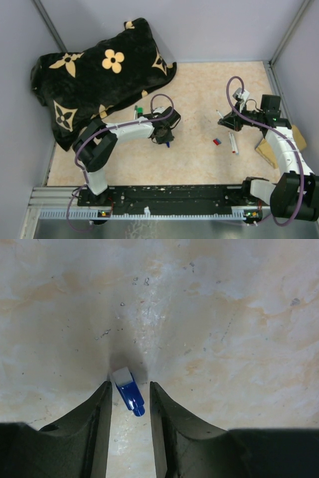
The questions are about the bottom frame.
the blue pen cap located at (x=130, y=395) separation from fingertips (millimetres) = 7
